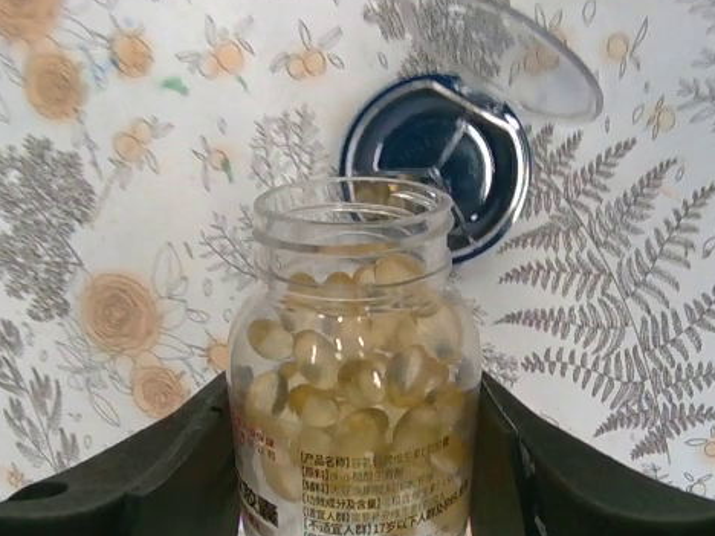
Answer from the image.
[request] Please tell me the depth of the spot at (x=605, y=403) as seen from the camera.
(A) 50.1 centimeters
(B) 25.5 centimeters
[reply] B
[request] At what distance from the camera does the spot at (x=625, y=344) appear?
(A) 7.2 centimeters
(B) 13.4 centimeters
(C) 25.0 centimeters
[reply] C
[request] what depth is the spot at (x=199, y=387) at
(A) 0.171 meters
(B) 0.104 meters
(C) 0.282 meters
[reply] C
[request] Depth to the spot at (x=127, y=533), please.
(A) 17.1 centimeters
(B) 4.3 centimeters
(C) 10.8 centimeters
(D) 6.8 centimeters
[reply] D
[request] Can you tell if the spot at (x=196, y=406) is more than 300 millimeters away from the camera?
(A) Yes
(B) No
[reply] B
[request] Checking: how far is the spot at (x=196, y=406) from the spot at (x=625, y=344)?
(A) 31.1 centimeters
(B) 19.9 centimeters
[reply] B
